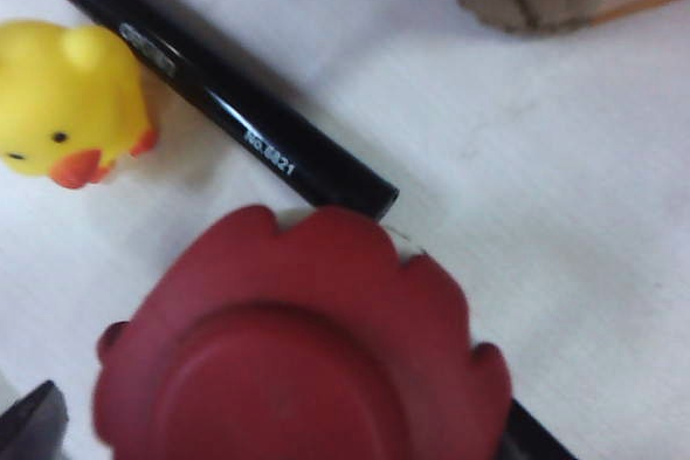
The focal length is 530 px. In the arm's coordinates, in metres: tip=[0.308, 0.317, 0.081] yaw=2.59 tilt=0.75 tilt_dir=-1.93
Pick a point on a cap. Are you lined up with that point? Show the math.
Cap: pixel (303, 365)
Where the gripper would land if it went straight down: (272, 384)
Offset right in the image ≈ 0.011 m
Offset up in the image ≈ 0.007 m
Image right, in the arm's axes = (cos(yaw), sin(yaw)) = (cos(2.59), sin(2.59)) = (-0.852, 0.524)
Image up, in the arm's axes = (-sin(yaw), cos(yaw)) = (-0.524, -0.852)
Move = offset right * image right + offset up * image up = 0.011 * (-0.852, 0.524) + 0.007 * (-0.524, -0.852) = (-0.013, 0.000) m
Target = tip + move = (0.308, 0.317) + (-0.013, 0.000) = (0.295, 0.317) m
Distance to move = sqrt((-0.013)^2 + 0.000^2) = 0.013 m
Lined up (within 0.02 m)? 0.013 < 0.02, so yes
